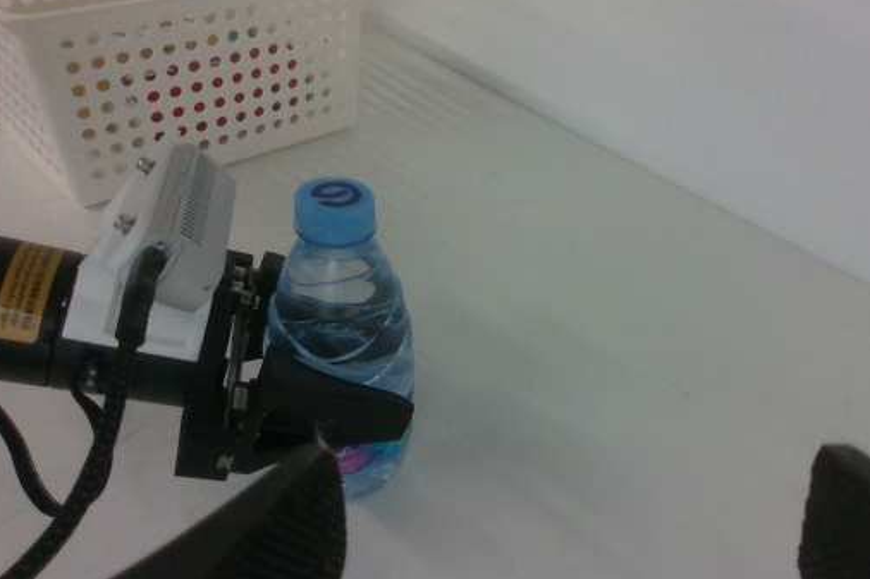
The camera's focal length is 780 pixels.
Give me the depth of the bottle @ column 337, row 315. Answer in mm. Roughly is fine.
315 millimetres
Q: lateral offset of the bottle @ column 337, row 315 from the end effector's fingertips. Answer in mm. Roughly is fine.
88 millimetres to the left
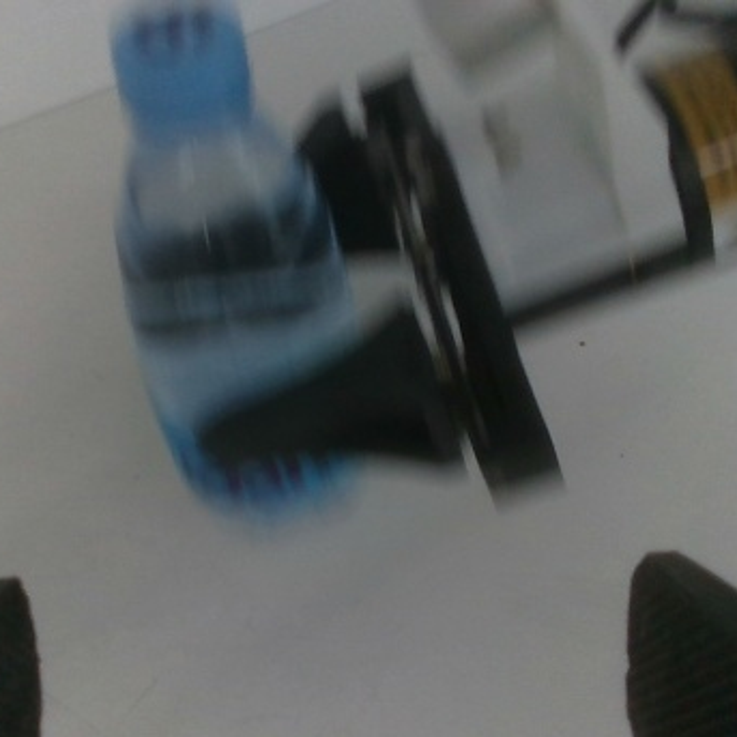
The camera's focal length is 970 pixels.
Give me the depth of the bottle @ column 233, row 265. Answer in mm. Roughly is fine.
259 millimetres
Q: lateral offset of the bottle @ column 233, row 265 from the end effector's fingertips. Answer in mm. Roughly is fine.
25 millimetres to the left
